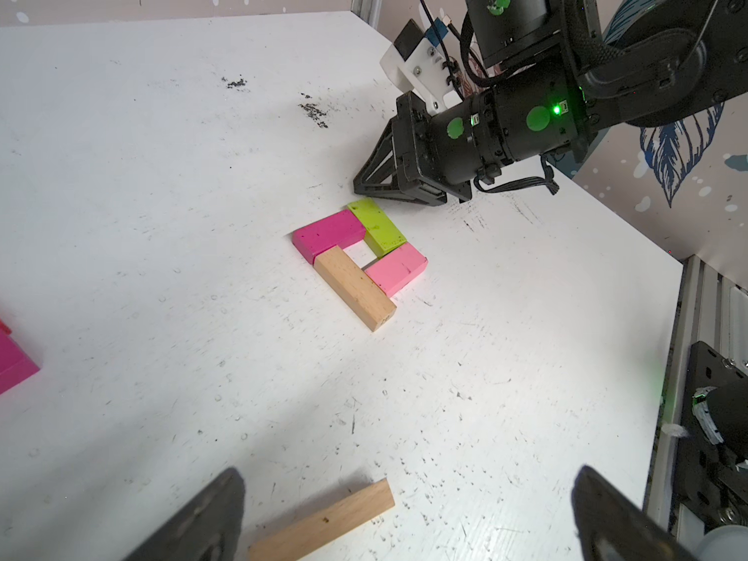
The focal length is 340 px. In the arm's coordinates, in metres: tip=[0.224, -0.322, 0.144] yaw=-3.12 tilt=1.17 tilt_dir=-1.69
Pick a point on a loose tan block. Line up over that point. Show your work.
Loose tan block: pixel (320, 527)
Going straight down, the gripper lands at: (342, 526)
Gap right in the picture ~ -0.011 m
Gap up in the picture ~ -0.001 m
Picture right, in the arm's axes = (cos(yaw), sin(yaw)) = (cos(-3.12), sin(-3.12)) = (-1.000, -0.022)
Picture up, in the arm's axes = (-sin(yaw), cos(yaw)) = (0.022, -1.000)
Move = gap right * picture right + gap up * picture up = -0.011 * (-1.000, -0.022) + (-0.001) * (0.022, -1.000) = (0.011, 0.001) m
Target = tip + move = (0.224, -0.322) + (0.011, 0.001) = (0.235, -0.321) m
Length of the move = sqrt(0.011**2 + 0.001**2) = 0.011 m
Lined up to begin with (within 0.02 m)? 0.011 < 0.02, so yes
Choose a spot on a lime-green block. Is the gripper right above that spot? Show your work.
Lime-green block: pixel (377, 228)
Going straight down, the gripper lands at: (342, 526)
Gap right in the picture ~ 0.009 m
Gap up in the picture ~ 0.225 m
Picture right, in the arm's axes = (cos(yaw), sin(yaw)) = (cos(-3.12), sin(-3.12)) = (-1.000, -0.022)
Picture up, in the arm's axes = (-sin(yaw), cos(yaw)) = (0.022, -1.000)
Move = gap right * picture right + gap up * picture up = 0.009 * (-1.000, -0.022) + 0.225 * (0.022, -1.000) = (-0.004, -0.225) m
Target = tip + move = (0.224, -0.322) + (-0.004, -0.225) = (0.220, -0.547) m
Length of the move = sqrt((-0.004)**2 + (-0.225)**2) = 0.225 m
Lined up (within 0.02 m)? 0.225 >= 0.02, so no
